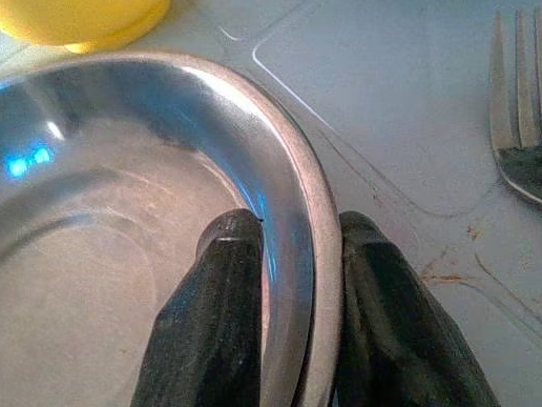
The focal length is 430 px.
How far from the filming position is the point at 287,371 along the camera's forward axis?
0.075 metres

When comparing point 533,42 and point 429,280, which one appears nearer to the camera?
point 429,280

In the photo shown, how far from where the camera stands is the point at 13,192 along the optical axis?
0.498 feet

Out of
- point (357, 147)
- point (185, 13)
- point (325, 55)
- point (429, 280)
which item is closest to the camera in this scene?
point (429, 280)

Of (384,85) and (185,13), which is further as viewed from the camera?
(185,13)

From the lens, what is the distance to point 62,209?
151 mm

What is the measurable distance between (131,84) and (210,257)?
0.295ft

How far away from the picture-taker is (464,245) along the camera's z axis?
0.110m

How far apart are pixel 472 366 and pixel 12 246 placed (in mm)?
147

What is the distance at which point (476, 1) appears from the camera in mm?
152

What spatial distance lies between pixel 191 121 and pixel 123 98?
28mm

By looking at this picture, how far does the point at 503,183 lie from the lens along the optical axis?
0.376 ft

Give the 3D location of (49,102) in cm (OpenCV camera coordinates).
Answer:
(-8.0, -3.7, 15.1)

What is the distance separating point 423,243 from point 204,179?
0.234ft

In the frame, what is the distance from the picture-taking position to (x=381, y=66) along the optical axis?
0.147 meters

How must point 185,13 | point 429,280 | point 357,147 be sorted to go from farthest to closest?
point 185,13, point 357,147, point 429,280

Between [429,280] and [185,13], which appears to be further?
[185,13]

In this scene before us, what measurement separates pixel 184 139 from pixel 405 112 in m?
0.073

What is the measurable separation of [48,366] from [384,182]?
11.1 cm

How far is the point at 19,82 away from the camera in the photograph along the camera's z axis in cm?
15.1

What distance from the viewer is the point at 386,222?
4.66 inches

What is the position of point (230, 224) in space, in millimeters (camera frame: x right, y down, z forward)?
(-9, 5, 91)

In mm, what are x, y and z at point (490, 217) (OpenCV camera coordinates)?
(56, 3, 111)
